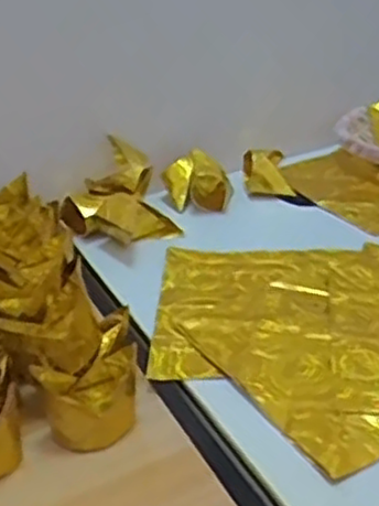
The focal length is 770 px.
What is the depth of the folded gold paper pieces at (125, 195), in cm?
58.3
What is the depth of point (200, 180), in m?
0.610
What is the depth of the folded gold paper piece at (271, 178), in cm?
64.3
